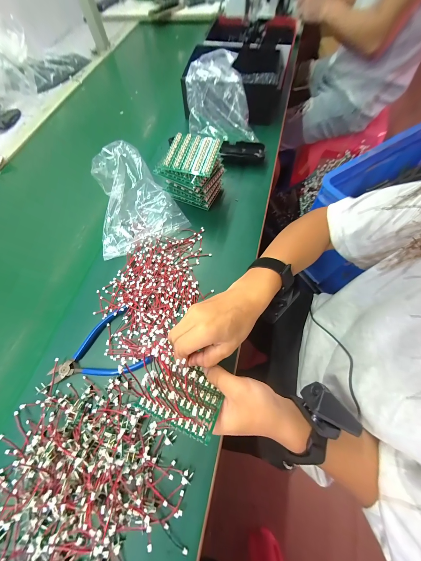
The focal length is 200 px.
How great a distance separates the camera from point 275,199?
856 millimetres

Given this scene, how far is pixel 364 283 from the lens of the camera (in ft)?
1.028

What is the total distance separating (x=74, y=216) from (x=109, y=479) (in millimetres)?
945

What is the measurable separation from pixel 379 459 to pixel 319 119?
3.696 ft

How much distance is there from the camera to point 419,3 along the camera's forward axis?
22.57 inches

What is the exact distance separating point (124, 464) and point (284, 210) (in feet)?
2.934

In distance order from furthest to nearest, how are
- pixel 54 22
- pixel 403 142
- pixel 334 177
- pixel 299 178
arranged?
1. pixel 299 178
2. pixel 54 22
3. pixel 403 142
4. pixel 334 177

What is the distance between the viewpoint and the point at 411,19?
59.5 centimetres

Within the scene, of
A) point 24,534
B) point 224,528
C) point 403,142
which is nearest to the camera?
point 24,534

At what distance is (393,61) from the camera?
67.1 cm

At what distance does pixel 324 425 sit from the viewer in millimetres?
221

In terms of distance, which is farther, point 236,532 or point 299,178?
point 299,178

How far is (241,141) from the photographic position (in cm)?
48.2

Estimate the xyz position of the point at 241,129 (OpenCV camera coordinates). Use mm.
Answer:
(76, -366, 486)

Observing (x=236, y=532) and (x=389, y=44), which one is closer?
(x=389, y=44)

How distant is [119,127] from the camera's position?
110.4cm

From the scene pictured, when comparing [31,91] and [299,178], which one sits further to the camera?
[299,178]

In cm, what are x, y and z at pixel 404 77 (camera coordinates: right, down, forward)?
(69.3, -72.5, 71.7)

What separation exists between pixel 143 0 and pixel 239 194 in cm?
142.8

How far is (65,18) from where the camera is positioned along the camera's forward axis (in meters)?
0.925

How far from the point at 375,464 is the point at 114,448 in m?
0.323

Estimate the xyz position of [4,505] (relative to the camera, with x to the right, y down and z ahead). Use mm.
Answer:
(-256, 280, 249)

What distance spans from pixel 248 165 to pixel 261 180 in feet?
0.162
